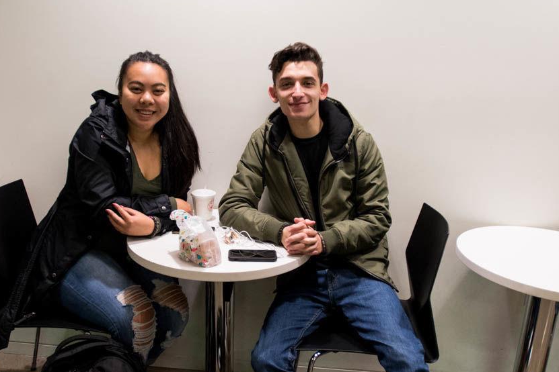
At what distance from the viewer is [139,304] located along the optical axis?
5.59 ft

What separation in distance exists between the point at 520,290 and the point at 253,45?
129 centimetres

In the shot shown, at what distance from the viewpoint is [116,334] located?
5.37ft

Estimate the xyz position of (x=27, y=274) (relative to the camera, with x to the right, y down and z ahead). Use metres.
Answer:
(-0.90, 0.32, 1.63)

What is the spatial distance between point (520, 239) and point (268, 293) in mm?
1065

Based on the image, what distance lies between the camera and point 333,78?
1883mm

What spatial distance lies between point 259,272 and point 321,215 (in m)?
0.49

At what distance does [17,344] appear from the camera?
7.44ft

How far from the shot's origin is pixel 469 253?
5.32 feet

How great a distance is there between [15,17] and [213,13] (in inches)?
33.0

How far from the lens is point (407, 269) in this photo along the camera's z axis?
194 centimetres

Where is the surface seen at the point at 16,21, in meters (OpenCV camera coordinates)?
(-1.10, -0.69, 1.90)

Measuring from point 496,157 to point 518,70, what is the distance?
35cm

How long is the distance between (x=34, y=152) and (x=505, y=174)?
2039 mm

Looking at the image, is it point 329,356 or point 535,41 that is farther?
point 329,356

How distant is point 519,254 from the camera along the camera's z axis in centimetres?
165

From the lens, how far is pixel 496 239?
5.85 feet

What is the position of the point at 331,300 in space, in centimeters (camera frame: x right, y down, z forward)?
(19, 42, 169)

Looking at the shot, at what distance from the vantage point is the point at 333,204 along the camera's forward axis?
1778mm

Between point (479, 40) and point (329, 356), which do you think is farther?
point (329, 356)
